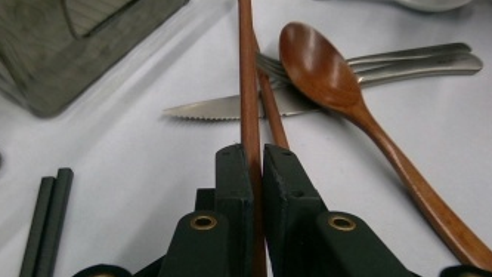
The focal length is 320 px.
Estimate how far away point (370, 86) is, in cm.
21.4
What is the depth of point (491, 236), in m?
0.16
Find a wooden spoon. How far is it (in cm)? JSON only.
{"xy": [322, 77], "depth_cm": 19.1}
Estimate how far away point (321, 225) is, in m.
0.07
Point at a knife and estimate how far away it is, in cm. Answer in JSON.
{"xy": [216, 110], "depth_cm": 18.4}
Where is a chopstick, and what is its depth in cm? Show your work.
Position in the image: (36, 268)
Endpoints: (27, 246), (57, 253)
Apparent size = √((57 - 27)² + (253 - 246)²) = 31 px
True size ≈ 1.3 cm
Distance from the camera = focal length · true size / apparent size = 320 · 1.3 / 31 = 13.4 cm
